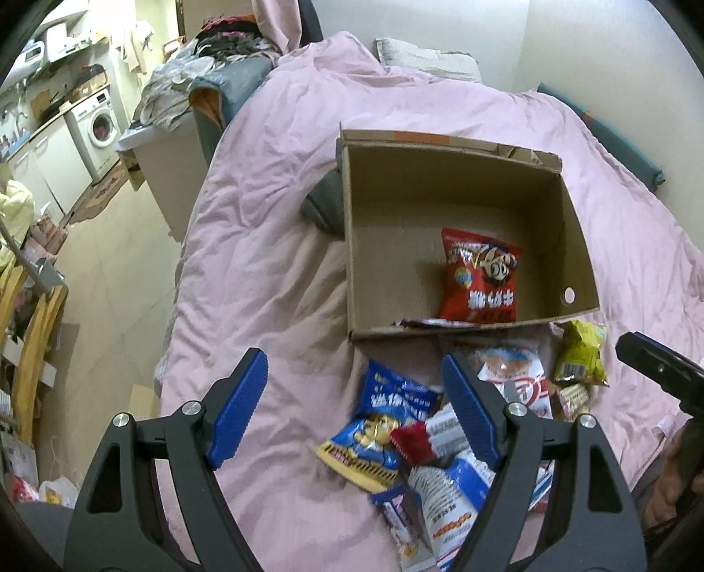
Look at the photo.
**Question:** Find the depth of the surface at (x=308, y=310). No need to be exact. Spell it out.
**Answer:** twenty-nine centimetres

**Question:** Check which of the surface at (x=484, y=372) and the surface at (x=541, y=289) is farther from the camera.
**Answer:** the surface at (x=541, y=289)

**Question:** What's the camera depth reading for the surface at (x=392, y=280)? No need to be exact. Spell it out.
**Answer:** thirty-one centimetres

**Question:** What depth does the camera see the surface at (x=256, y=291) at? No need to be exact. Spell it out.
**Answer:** thirty centimetres

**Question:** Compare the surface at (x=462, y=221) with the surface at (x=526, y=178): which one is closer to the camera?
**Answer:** the surface at (x=526, y=178)

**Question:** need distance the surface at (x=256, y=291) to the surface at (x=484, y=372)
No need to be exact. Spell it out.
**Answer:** twenty-five centimetres

